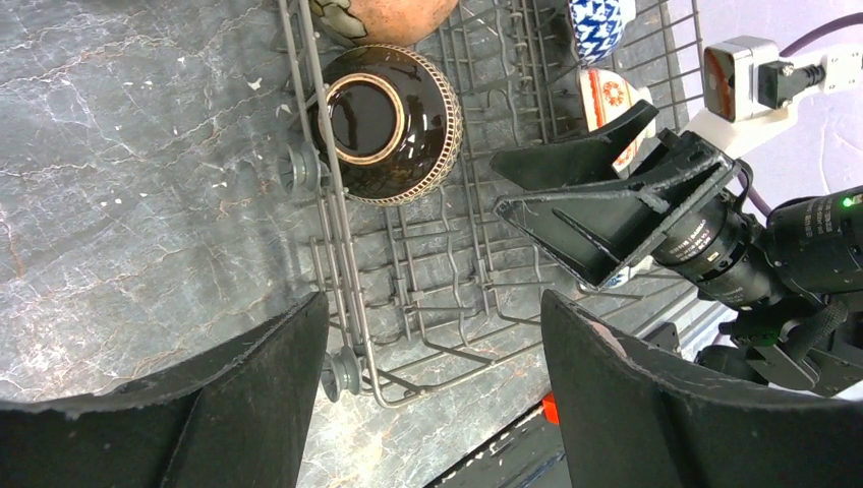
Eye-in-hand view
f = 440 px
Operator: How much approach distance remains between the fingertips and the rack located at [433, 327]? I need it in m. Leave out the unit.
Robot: 0.108
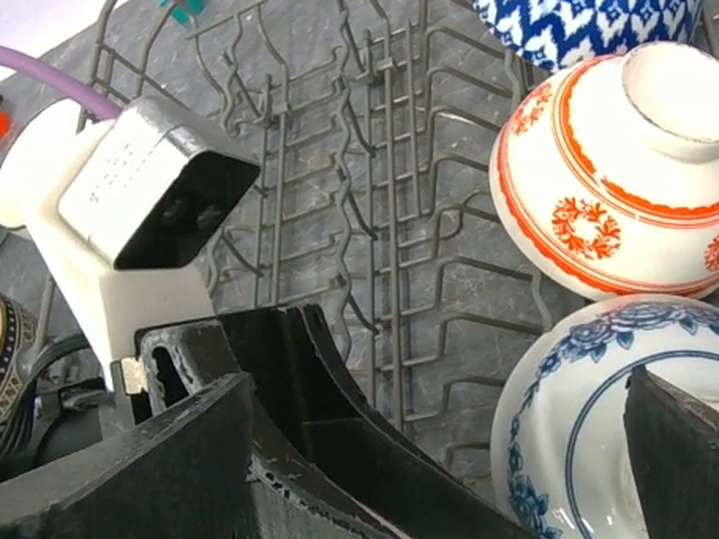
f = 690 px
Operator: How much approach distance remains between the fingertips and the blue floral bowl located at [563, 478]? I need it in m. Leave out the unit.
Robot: 0.010
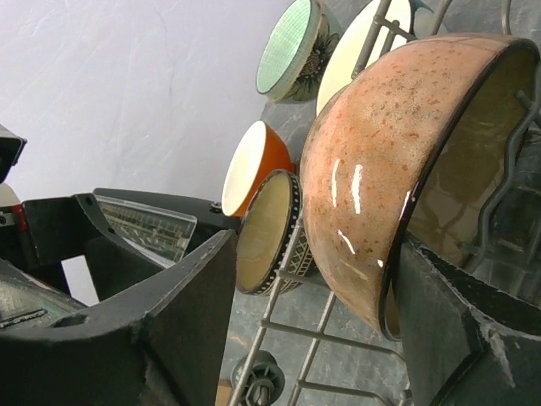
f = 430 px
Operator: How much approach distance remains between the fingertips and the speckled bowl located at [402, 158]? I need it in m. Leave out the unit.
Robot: 0.005
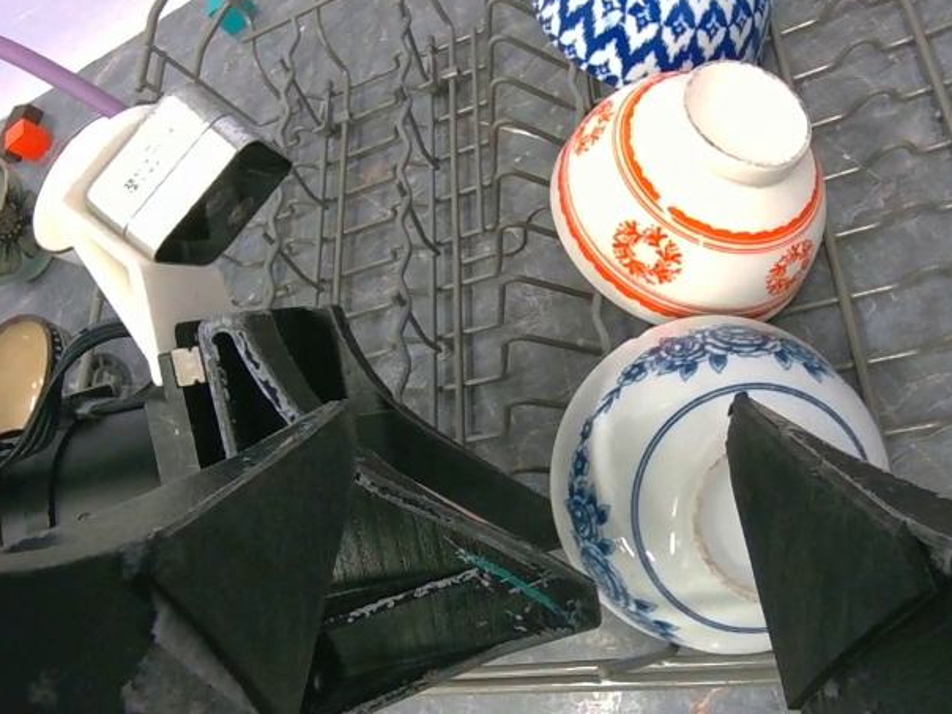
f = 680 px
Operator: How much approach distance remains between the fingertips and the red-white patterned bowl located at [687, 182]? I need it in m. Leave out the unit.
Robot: 0.109
